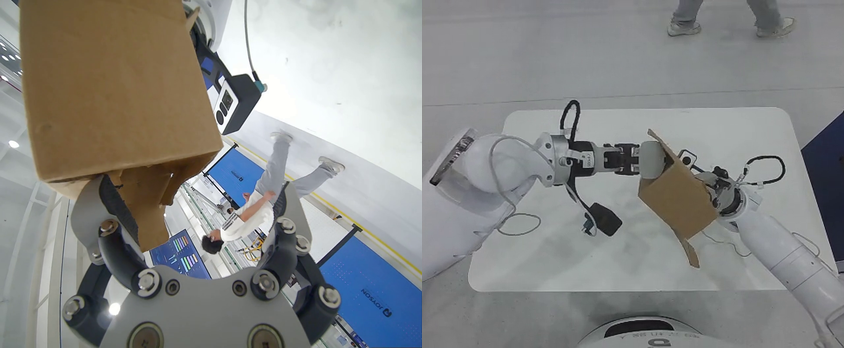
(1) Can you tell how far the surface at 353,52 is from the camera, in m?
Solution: 0.24 metres
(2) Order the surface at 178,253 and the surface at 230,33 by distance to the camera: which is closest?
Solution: The surface at 230,33
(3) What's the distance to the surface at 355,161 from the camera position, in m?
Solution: 1.33 metres
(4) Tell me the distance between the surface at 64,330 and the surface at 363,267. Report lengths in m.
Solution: 5.63 metres
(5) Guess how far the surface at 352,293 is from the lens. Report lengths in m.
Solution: 1.83 metres
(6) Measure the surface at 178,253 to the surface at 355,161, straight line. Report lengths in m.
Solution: 3.24 metres
